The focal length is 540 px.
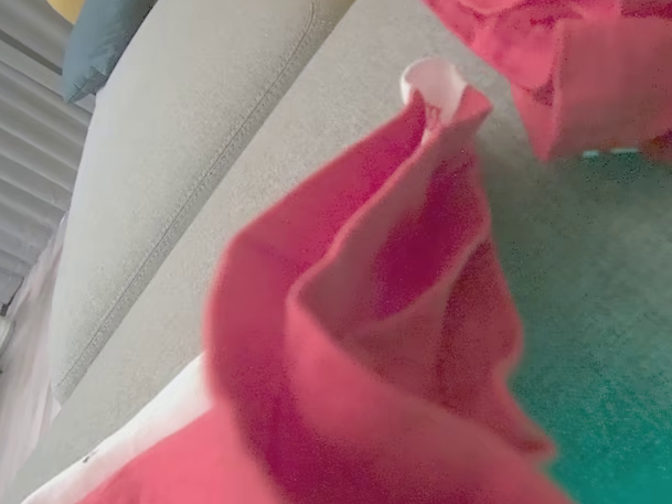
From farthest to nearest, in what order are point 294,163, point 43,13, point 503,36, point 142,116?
point 43,13
point 142,116
point 294,163
point 503,36

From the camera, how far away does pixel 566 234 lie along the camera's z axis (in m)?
0.121

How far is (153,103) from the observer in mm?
707

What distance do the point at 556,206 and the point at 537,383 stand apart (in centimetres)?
4.3

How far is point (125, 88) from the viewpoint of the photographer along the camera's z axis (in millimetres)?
1006

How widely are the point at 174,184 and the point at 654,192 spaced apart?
0.504 m

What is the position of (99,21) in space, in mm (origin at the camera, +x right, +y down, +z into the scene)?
(-618, -601, 1525)

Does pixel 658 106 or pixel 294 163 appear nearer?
pixel 658 106

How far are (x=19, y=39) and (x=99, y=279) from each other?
3.343 m

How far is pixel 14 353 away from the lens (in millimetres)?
2913

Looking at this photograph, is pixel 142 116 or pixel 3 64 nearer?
pixel 142 116

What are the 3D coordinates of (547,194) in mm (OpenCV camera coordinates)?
(51, -14, 130)

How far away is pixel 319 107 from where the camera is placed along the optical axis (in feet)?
0.877

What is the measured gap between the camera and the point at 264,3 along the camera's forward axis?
2.028 ft

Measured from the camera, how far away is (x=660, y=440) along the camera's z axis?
0.088 metres

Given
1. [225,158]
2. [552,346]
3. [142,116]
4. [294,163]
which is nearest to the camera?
[552,346]

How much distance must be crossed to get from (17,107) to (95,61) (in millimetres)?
2340

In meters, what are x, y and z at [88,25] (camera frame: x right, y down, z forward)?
(-0.677, -0.618, 1.598)

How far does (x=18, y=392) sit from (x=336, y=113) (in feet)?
8.683

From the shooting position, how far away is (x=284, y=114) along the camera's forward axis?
309 mm

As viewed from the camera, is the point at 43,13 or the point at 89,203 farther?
the point at 43,13

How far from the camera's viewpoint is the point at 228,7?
0.714m

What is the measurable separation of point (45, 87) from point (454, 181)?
383.0cm
